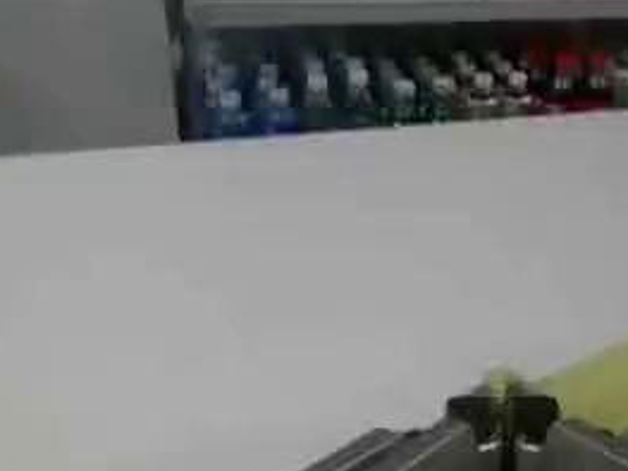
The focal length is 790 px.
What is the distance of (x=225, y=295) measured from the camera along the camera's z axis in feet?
1.28

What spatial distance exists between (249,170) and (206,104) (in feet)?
2.81

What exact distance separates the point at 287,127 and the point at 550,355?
1.02m

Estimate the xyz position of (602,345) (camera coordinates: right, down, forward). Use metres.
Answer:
(0.130, 0.050, 0.340)

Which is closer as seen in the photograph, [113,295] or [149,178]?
[113,295]

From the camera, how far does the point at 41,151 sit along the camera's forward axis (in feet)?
6.12

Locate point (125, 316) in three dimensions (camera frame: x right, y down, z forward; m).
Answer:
(-0.083, 0.036, 0.377)

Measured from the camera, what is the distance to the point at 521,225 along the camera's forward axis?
442mm

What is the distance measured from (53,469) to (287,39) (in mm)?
1237

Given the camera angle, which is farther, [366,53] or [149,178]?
[366,53]

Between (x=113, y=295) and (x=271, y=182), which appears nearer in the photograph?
(x=113, y=295)

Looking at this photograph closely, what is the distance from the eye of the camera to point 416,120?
1.38 m

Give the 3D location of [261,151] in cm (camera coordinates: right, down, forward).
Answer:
(-3.3, -5.6, 54.2)

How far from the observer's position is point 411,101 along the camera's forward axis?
4.400 ft

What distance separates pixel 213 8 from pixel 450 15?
0.37 meters

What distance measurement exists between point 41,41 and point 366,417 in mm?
1622

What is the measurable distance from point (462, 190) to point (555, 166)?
7.9cm

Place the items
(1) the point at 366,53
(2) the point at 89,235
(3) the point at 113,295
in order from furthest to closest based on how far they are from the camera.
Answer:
(1) the point at 366,53, (2) the point at 89,235, (3) the point at 113,295

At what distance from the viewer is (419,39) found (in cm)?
152.1

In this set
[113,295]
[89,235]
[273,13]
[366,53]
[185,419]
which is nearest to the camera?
[185,419]

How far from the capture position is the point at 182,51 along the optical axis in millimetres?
1140

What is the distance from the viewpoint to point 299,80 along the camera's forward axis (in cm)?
137.5

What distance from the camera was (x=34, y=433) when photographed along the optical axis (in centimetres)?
31.2
